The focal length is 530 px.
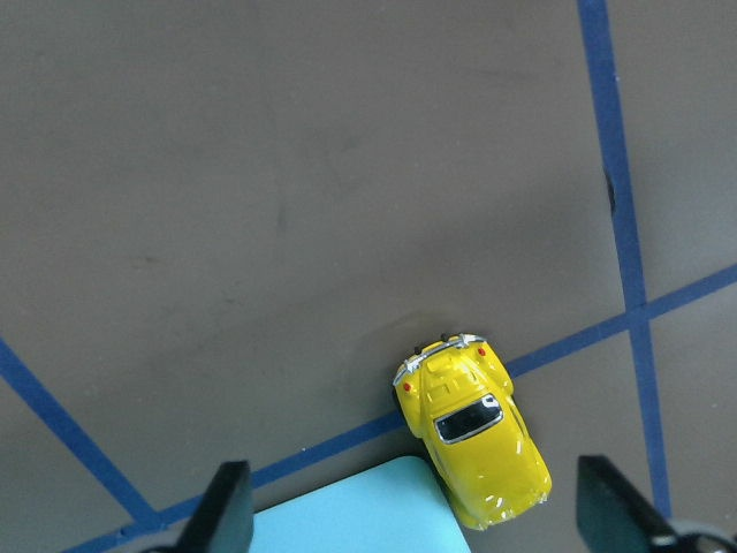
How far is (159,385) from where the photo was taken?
211 mm

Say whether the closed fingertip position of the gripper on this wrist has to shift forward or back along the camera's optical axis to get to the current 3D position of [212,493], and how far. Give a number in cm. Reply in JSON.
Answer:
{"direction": "back", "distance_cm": 3.4}

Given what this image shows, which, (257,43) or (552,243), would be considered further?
(552,243)

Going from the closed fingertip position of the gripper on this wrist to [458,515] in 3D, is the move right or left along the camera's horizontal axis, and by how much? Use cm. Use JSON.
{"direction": "right", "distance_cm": 2.6}

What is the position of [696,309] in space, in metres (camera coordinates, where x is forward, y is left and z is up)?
(0.245, -0.148, -0.017)

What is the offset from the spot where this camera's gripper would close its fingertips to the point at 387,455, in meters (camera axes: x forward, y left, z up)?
(0.090, 0.005, -0.026)

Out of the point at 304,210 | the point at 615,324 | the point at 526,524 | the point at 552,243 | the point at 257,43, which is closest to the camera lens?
the point at 257,43

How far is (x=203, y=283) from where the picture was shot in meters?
0.196

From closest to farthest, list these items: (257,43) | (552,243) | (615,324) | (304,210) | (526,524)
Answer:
(257,43) < (304,210) < (552,243) < (615,324) < (526,524)

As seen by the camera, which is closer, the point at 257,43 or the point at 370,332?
the point at 257,43

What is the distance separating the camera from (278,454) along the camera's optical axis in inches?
9.34

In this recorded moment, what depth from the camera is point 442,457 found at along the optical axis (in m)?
0.213

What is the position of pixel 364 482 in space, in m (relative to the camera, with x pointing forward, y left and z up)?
(0.240, 0.005, -0.094)

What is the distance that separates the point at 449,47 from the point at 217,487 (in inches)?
5.83

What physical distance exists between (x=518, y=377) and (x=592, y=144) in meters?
0.107

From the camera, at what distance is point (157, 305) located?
0.196m

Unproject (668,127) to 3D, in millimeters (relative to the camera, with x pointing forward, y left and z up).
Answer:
(202, -111, 55)

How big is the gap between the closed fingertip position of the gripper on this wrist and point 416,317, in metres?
0.073

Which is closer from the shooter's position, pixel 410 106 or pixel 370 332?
pixel 410 106

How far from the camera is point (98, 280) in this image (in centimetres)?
18.8

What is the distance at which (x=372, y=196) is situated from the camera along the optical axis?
0.632 ft

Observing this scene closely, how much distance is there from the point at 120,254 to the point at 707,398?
28.3 cm

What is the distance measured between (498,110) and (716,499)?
280mm

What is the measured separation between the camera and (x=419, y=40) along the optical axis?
172mm

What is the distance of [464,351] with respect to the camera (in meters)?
0.215

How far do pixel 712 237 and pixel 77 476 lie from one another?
28.8cm

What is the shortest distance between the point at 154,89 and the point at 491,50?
0.109 m
